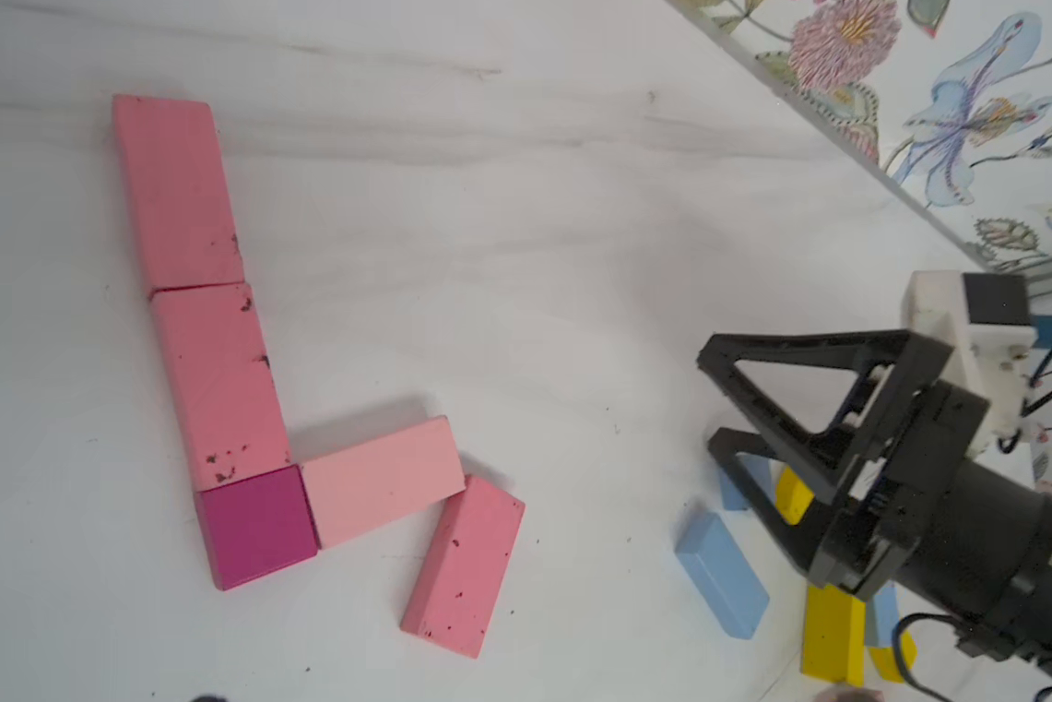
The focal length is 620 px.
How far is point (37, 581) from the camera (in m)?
0.176
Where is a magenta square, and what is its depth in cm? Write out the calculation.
Pixel: (257, 528)
Opposite edges: (243, 481), (270, 572)
Size in the image = √((270 - 243)² + (572 - 481)²) = 95 px
Physical size ≈ 2.9 cm
Distance from the camera = focal length × physical size / size in the image = 620 × 2.9 / 95 = 18.9 cm
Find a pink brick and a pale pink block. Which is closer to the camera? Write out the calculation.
Pink brick: pixel (207, 324), depth ≈ 19.9 cm
Pale pink block: pixel (373, 481), depth ≈ 22.4 cm
Comparison: 19.9 < 22.4
Closer: pink brick
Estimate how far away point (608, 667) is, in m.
0.290
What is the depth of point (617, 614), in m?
0.298
